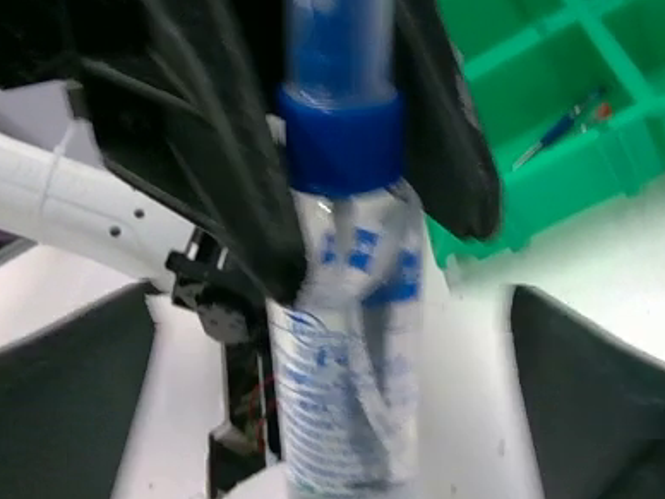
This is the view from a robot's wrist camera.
Which is at a greater distance from the camera, the surface at (263, 174) or the surface at (636, 98)?
the surface at (636, 98)

Check if the surface at (595, 424) is closer to camera than the surface at (348, 396). (yes/no)
yes

I need to know: is the surface at (379, 474) nearer the camera than the surface at (626, 234) is? (yes/no)
yes

Measure how far the surface at (263, 174) and the surface at (636, 98) are from each other. Roughly is fine. Write numbers in words.
thirty-six centimetres

Calculate the distance from the surface at (626, 234) to the surface at (348, 396). Roughly is fine. Write numbers in words.
thirty-eight centimetres

The surface at (81, 450) — depth? Roughly is fine. Write numbers in words.
eleven centimetres

